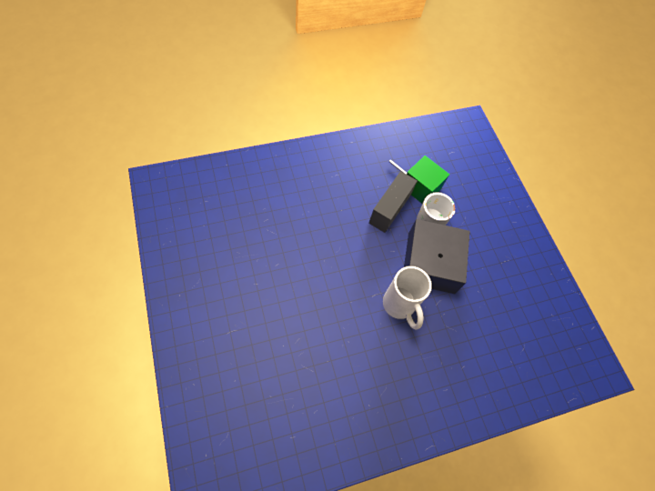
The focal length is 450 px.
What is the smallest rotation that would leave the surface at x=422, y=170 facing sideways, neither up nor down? 90°.
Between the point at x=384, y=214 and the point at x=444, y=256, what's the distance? 145 millimetres.
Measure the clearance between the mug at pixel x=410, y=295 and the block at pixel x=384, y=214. 122 millimetres.
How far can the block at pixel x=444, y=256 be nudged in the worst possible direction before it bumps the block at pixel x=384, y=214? 42 millimetres.
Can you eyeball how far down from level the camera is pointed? 64°.
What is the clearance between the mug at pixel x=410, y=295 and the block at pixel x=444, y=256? 11 millimetres.
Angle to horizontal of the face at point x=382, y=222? 90°.
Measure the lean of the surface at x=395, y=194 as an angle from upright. 90°.
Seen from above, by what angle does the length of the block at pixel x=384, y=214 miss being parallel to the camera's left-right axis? 57°.
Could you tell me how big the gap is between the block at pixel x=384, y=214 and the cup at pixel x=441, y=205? 35 millimetres.
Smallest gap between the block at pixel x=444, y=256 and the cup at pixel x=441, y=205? 9 millimetres.
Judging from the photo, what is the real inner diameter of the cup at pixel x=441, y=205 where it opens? 58 millimetres.
